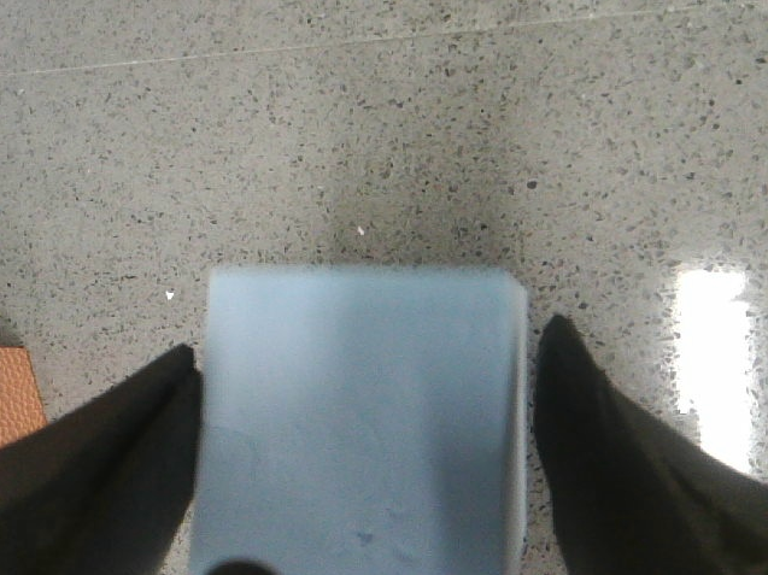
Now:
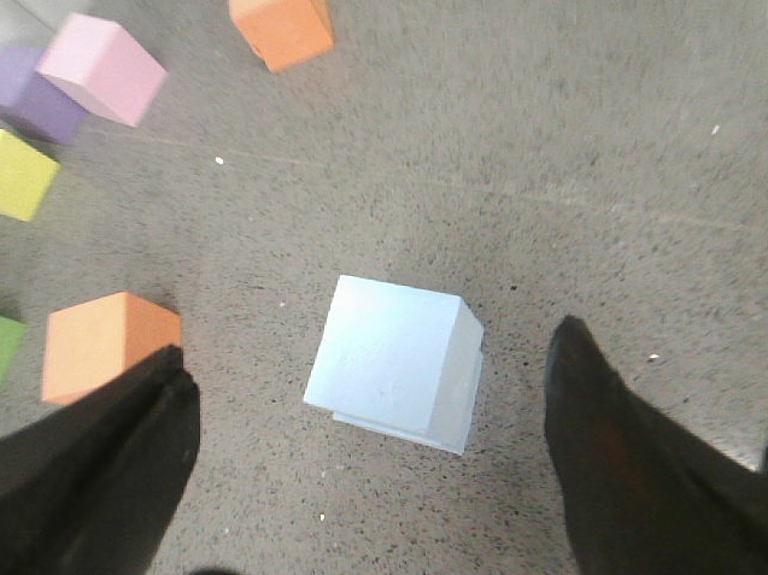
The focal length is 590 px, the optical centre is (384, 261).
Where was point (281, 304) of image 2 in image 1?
[169, 295]
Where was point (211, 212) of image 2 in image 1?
[28, 175]
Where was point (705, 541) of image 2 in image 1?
on the gripper
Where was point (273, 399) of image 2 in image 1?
hidden
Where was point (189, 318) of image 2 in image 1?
[40, 348]
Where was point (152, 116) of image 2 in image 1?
out of view
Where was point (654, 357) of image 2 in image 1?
out of view
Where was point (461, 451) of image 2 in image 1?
hidden
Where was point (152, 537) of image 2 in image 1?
on the gripper
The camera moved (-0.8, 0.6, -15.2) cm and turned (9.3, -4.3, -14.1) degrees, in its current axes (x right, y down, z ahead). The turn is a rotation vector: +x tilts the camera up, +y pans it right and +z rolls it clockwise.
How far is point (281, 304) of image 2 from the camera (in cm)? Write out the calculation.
Match in image 1: (169, 295)
Lens distortion: small
Without the rotation = (169, 295) rotated by (-9.3, 4.3, 14.1) degrees = (201, 342)
Shift in x = 201 - 281 = -80 px
Pixels from centre = 201 - 384 = -183 px
Depth = (focal length * move right - pixels from centre * move ahead) / shift = (590 * (-0.8) - (-183) * (-15.2)) / (-80) = (-472 - 2781.6) / (-80) = -3253.6 / (-80) = 40.7 cm
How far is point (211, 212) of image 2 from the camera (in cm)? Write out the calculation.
Match in image 1: (28, 175)
Lens distortion: small
Without the rotation = (28, 175) rotated by (-9.3, 4.3, 14.1) degrees = (110, 198)
Shift in x = 110 - 211 = -101 px
Pixels from centre = 110 - 384 = -274 px
Depth = (focal length * move right - pixels from centre * move ahead) / shift = (590 * (-0.8) - (-274) * (-15.2)) / (-101) = (-472 - 4164.8) / (-101) = -4636.8 / (-101) = 45.9 cm
